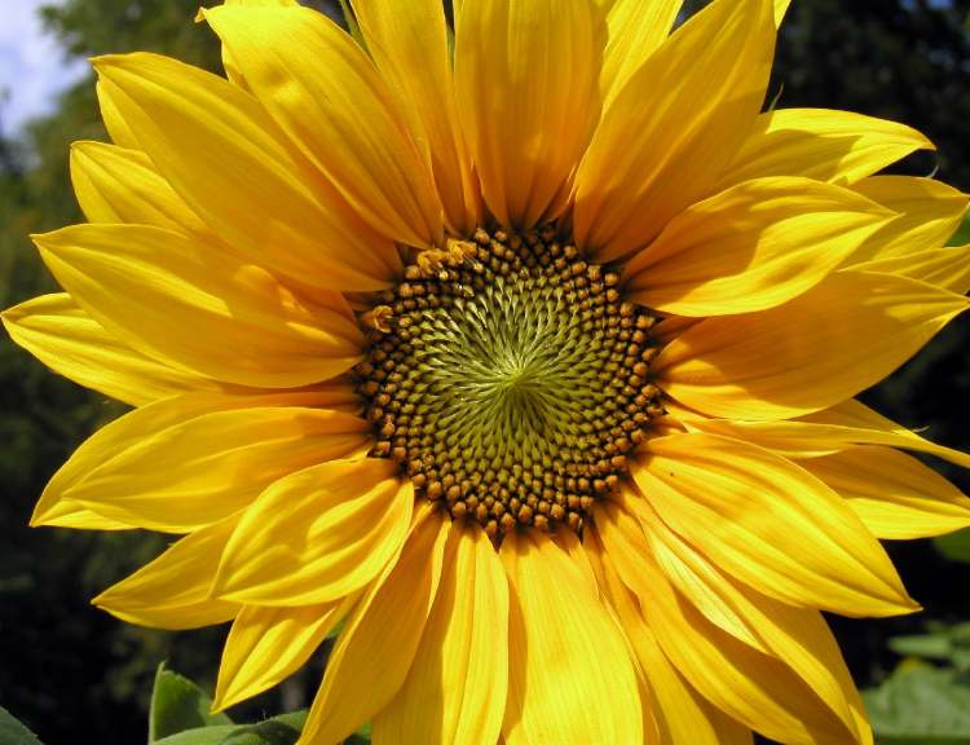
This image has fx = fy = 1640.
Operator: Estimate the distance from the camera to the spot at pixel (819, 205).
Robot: Around 32.1 centimeters.
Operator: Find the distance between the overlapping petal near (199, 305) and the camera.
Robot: Around 33.0 centimeters.
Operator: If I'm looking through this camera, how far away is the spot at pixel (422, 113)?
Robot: Around 33.5 centimeters.
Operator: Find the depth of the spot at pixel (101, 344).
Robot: Around 33.7 centimeters.
